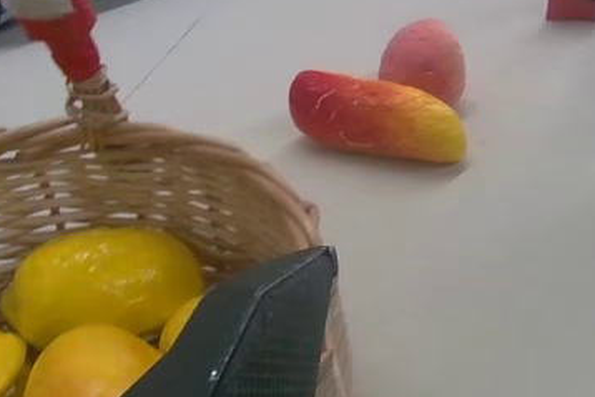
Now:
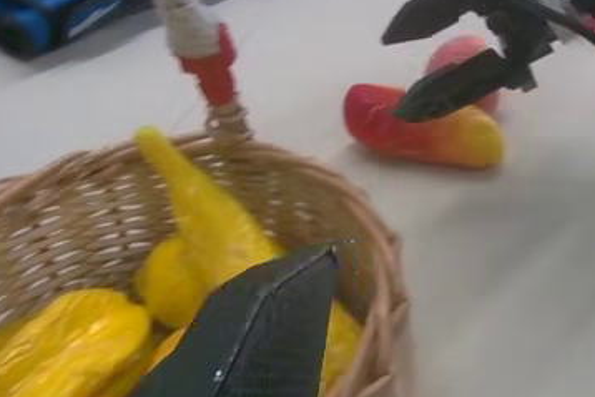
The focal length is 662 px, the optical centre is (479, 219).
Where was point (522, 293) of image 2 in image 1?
[481, 303]
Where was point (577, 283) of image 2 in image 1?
[543, 291]
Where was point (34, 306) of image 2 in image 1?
out of view
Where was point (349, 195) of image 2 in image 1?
[265, 187]
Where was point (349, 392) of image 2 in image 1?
out of view
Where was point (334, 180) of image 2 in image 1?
[249, 169]
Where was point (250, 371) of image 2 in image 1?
on the gripper
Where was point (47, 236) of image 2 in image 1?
out of view
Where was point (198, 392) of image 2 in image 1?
on the gripper
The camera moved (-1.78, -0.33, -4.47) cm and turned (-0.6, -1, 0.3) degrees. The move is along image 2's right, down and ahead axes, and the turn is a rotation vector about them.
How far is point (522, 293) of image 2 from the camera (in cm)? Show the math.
Match in image 1: (481, 303)
Lens distortion: small
Without the rotation = (481, 303) rotated by (0.6, 1, -0.3) degrees = (493, 296)
Disparity in x = 493 − 522 = -29 px
Pixels from centre = 493 − 479 = 14 px
Depth = (focal length × move right − pixels from centre × move ahead) / disparity = (662 × (-1.78) − 14 × (-4.47)) / (-29) = (-1178.36 − (-62.58)) / (-29) = -1115.78 / (-29) = 38.5 cm
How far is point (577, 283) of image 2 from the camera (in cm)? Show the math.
Match in image 1: (543, 291)
Lens distortion: small
Without the rotation = (543, 291) rotated by (0.6, 1, -0.3) degrees = (555, 284)
Disparity in x = 555 − 577 = -22 px
Pixels from centre = 555 − 479 = 76 px
Depth = (focal length × move right − pixels from centre × move ahead) / disparity = (662 × (-1.78) − 76 × (-4.47)) / (-22) = (-1178.36 − (-339.72)) / (-22) = -838.64 / (-22) = 38.1 cm
